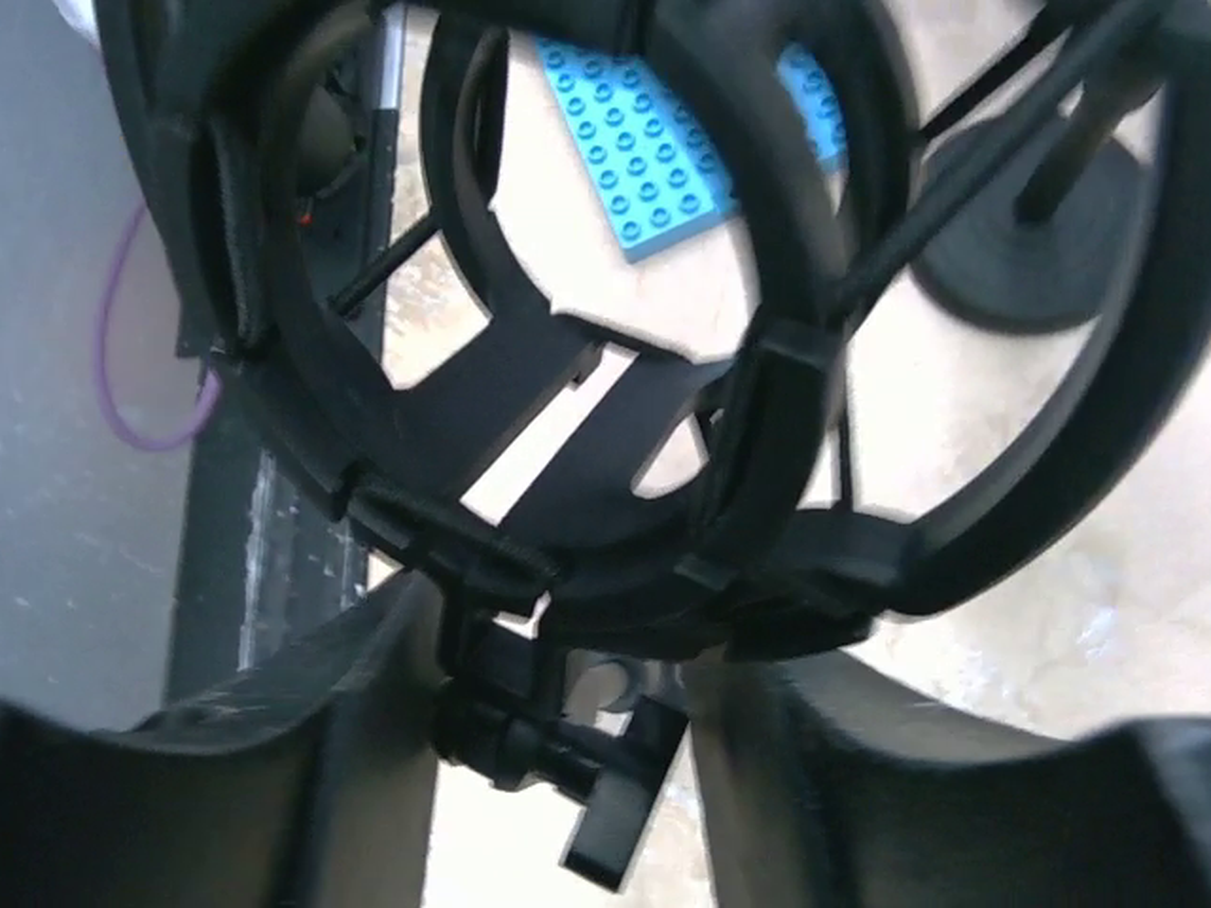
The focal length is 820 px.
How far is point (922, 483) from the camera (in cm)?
38.1
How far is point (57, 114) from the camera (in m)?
0.533
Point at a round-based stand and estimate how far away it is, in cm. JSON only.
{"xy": [1017, 269], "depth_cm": 37.5}
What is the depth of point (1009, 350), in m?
0.383
